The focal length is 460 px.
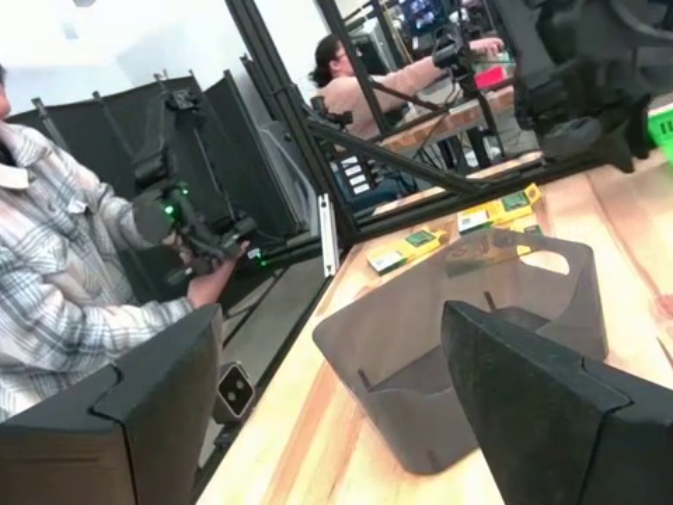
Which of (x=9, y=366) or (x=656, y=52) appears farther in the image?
(x=9, y=366)

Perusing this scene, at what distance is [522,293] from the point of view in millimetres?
409

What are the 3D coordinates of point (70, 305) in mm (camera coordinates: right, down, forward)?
(-389, 77, 633)

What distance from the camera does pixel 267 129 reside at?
2129mm

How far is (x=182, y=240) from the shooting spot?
67.6 centimetres

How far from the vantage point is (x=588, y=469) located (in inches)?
2.67

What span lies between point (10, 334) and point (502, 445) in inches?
26.54

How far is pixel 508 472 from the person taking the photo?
8.8 centimetres

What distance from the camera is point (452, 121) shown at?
5.376ft

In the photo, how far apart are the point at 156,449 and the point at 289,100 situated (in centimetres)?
73.1

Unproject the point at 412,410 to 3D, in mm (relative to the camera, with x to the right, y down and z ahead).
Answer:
(48, 100, 293)

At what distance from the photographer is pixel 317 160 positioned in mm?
753

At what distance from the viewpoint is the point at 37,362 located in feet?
1.926

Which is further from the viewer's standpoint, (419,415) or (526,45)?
(526,45)

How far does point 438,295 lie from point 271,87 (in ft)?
1.602

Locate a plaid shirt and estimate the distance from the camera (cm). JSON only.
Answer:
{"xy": [6, 267], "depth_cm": 58.9}

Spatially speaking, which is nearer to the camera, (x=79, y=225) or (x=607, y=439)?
(x=607, y=439)

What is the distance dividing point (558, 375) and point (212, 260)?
0.650 m
